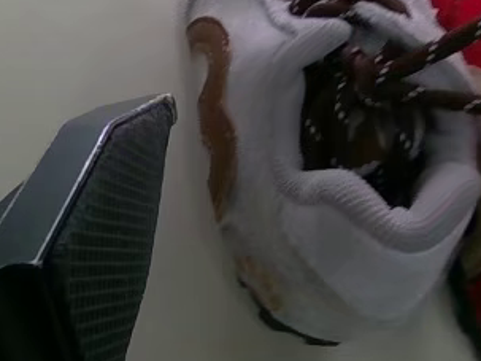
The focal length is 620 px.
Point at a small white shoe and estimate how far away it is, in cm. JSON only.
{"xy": [346, 183], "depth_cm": 12.0}
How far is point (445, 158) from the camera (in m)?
0.136
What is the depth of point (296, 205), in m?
0.124
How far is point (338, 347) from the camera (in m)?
0.158
